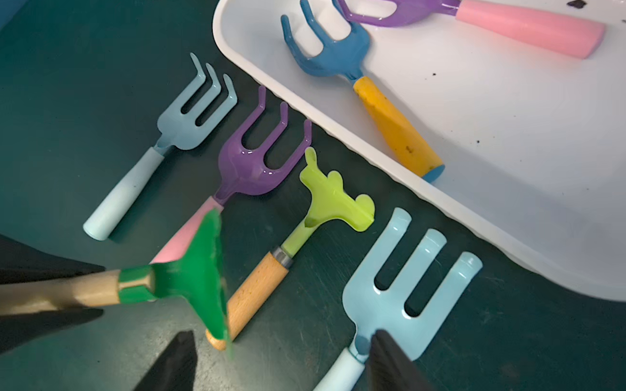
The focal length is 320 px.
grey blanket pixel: not visible
pale blue rake position in the image: <406, 284>
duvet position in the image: no duvet in this image
